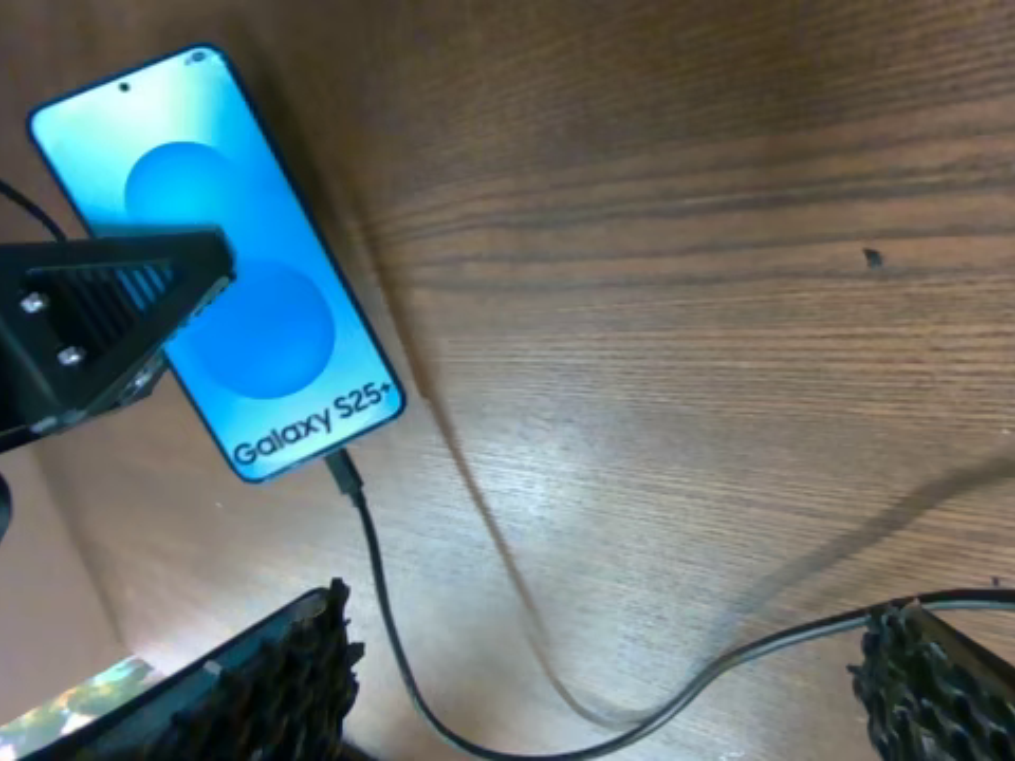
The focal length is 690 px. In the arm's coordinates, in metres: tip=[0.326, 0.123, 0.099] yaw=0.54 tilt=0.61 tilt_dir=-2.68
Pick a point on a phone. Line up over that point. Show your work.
Phone: pixel (155, 146)
Where the gripper would land: (856, 385)
Offset right in the picture: about -0.258 m
Offset up in the picture: about 0.051 m
Picture right, in the arm's axes = (cos(yaw), sin(yaw)) = (cos(0.54), sin(0.54)) = (0.858, 0.514)
Picture up, in the arm's axes = (-sin(yaw), cos(yaw)) = (-0.514, 0.858)
Move = offset right * picture right + offset up * picture up = -0.258 * (0.858, 0.514) + 0.051 * (-0.514, 0.858) = (-0.248, -0.089) m
Goal = tip + move = (0.326, 0.123) + (-0.248, -0.089) = (0.078, 0.034) m
Distance to move = sqrt((-0.248)^2 + (-0.089)^2) = 0.263 m
Lined up before the move (within 0.02 m)? 0.263 >= 0.02, so no
